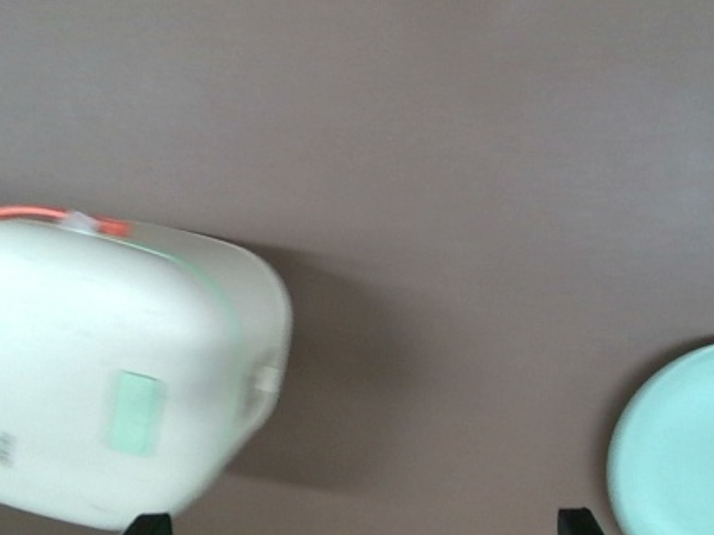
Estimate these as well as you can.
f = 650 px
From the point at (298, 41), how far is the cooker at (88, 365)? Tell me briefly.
Roughly 28.7 cm.
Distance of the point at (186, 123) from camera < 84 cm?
Yes.
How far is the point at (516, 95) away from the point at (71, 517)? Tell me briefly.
Estimated: 40.1 cm.
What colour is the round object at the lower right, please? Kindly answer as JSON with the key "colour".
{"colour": "light turquoise"}
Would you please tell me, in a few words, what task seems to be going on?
Possibly moving towards tabletop objects; the exact task is unclear.
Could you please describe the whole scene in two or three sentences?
A white, rounded appliance that looks like a rice cooker sits at the left on a plain grey-brown surface, with an orange-red strip along its top edge. A round, flat object is partly visible at the lower right. Two dark gripper tips show at the bottom edge, and the image is slightly blurred.
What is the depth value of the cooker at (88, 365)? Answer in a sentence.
The cooker at (88, 365) sits about 35.3 cm away.
